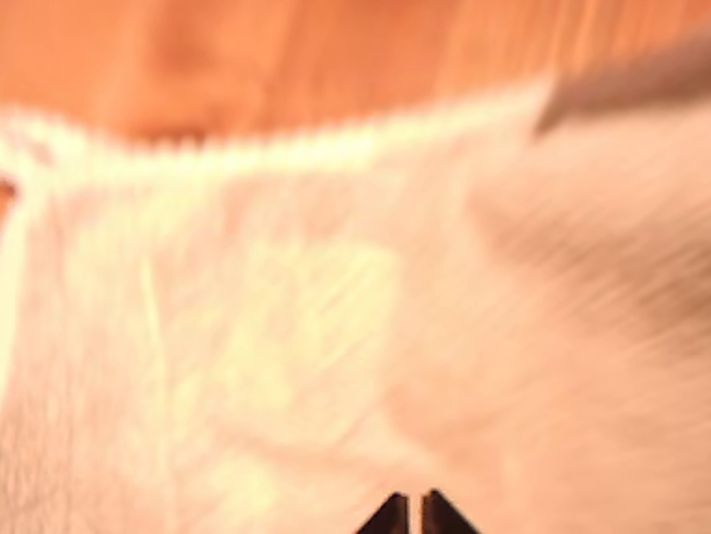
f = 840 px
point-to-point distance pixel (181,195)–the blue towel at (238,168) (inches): no blue towel in view
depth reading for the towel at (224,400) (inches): 9
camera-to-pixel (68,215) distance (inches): 9
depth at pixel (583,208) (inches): 9
